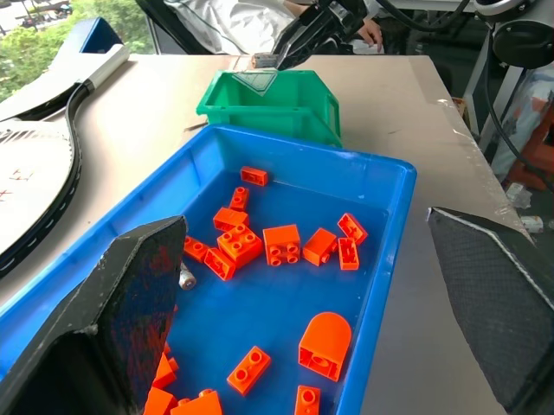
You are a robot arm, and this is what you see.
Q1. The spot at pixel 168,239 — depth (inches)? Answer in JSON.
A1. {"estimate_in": 3.3}

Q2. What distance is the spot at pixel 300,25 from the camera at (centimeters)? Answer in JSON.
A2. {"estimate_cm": 35.6}

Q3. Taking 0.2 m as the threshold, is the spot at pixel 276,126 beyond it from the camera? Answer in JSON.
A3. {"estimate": true}

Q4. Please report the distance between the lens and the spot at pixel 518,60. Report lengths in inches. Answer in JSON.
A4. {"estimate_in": 13.1}

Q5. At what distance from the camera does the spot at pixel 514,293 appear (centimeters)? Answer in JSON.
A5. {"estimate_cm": 6.3}

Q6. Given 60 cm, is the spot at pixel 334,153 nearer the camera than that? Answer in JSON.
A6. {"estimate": true}

